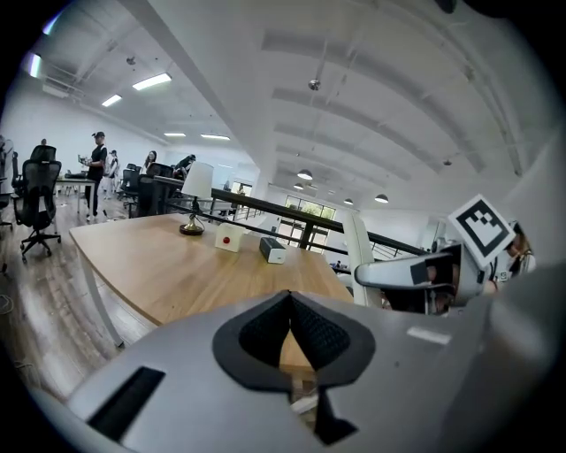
**Question:** Need the closer of the block at <357, 257> and the spot at <180, 308> to the camera.
**Answer:** The block at <357, 257>.

**Question:** Guess how far the spot at <311, 201> is from the lens.
**Answer:** 665 cm.

**Question:** Give the depth of the spot at <335, 138> relative to the camera.
**Answer:** 355 cm.

**Question:** Which is further into the scene, the spot at <222, 302> or the spot at <293, 158>?
**Answer:** The spot at <293, 158>.

**Question:** Check if the spot at <202, 136> is closer to camera than the spot at <185, 311>.
**Answer:** Nope.

